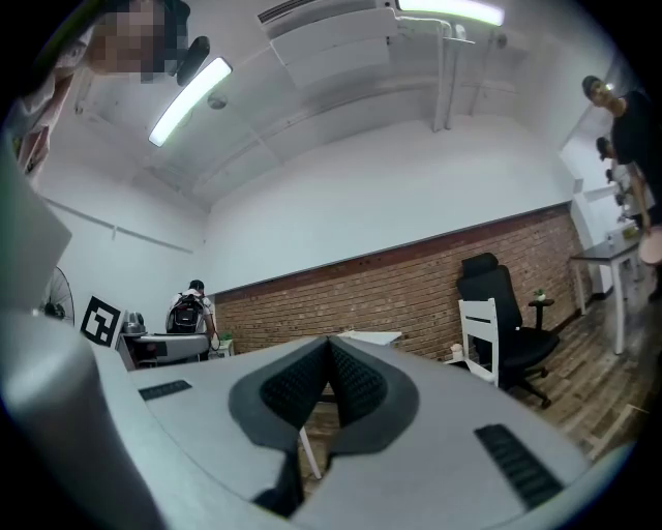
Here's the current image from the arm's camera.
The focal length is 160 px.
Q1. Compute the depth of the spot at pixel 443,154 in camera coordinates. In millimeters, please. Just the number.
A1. 1298

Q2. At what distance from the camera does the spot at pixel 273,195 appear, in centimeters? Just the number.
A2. 188.3

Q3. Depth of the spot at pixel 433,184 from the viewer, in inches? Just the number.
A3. 50.5

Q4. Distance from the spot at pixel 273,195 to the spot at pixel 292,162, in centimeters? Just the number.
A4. 55.8

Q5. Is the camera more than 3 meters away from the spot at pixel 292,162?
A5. No.

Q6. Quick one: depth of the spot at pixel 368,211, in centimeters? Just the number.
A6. 143.7

